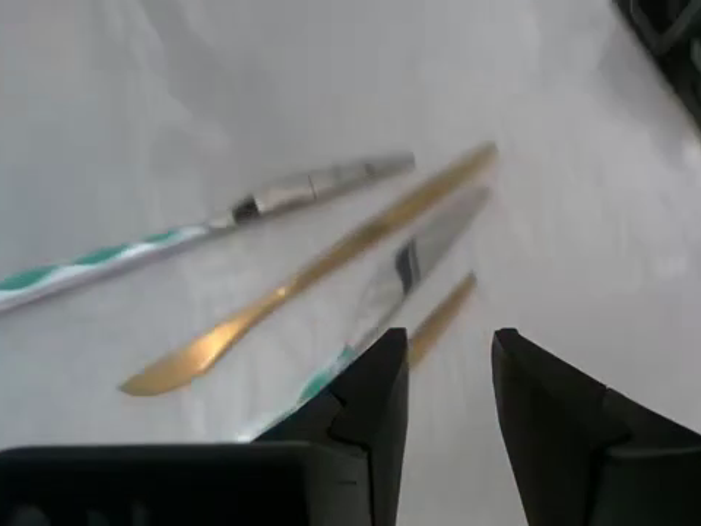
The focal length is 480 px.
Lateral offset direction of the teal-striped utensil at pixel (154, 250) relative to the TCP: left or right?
Left
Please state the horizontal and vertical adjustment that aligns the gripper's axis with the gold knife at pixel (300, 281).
Left by 0.062 meters / down by 0.029 meters
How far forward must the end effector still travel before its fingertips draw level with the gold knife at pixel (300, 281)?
0.116 meters
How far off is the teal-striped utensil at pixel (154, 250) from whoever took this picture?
0.230 meters
